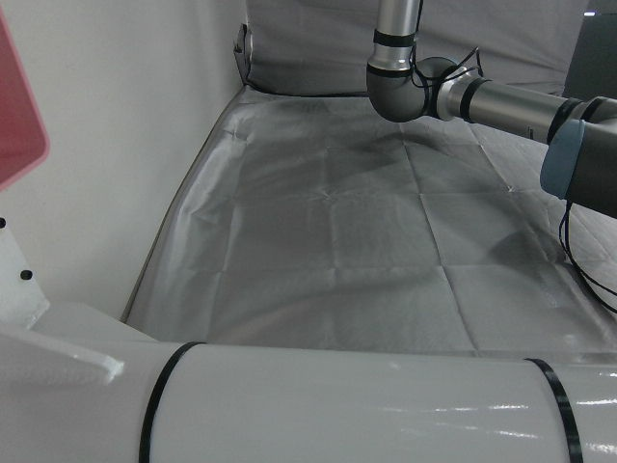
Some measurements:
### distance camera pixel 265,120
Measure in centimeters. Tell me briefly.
The depth is 111.6cm.

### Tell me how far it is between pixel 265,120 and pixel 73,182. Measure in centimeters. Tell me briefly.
roughly 66.1cm

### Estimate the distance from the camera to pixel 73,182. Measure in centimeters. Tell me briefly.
Approximately 51.5cm.

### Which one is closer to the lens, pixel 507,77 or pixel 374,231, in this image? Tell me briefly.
Pixel 374,231 is closer to the camera.

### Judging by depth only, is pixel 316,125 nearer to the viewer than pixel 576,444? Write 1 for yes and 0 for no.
0

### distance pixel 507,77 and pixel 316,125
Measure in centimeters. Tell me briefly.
Just about 61.0cm.

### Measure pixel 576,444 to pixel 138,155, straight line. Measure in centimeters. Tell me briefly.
Straight line: 62.8cm.

